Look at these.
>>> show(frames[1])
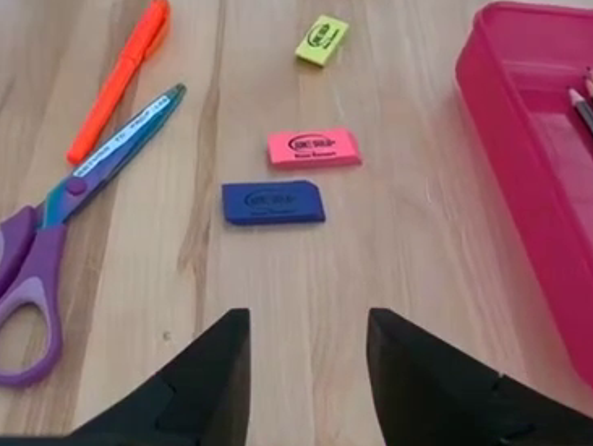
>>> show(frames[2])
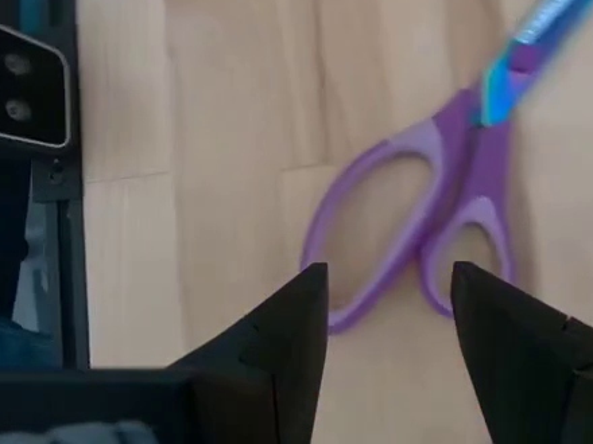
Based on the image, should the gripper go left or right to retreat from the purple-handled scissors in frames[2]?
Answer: left
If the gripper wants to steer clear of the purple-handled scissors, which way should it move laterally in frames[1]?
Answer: right
